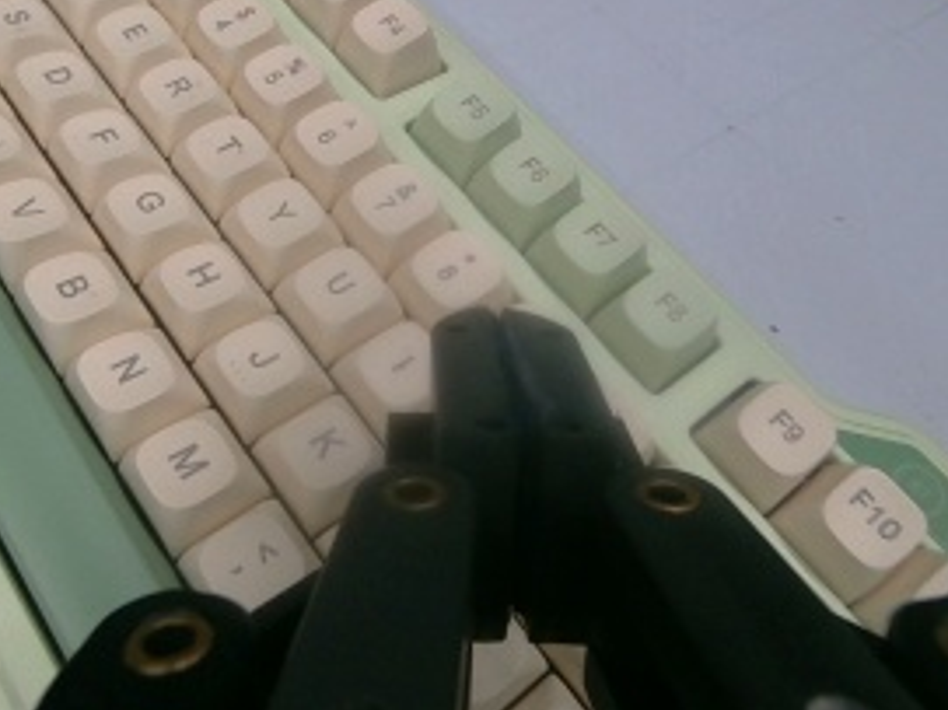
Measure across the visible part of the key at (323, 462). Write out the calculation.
Physical span ≈ 1.6 cm
Endpoints: (281, 491), (368, 433)
Span in pixels = √((368 − 281)² + (491 − 433)²) = 105 px
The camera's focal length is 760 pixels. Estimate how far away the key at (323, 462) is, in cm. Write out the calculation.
Distance from the camera = focal length × physical span / span in pixels = 760 × 1.6 / 105 = 11.6 cm
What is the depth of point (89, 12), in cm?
16.0
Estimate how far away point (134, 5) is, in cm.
16.3
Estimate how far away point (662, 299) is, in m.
0.14
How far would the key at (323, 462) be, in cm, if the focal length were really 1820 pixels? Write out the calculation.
Distance from the camera = focal length × physical span / span in pixels = 1820 × 1.6 / 105 = 27.7 cm
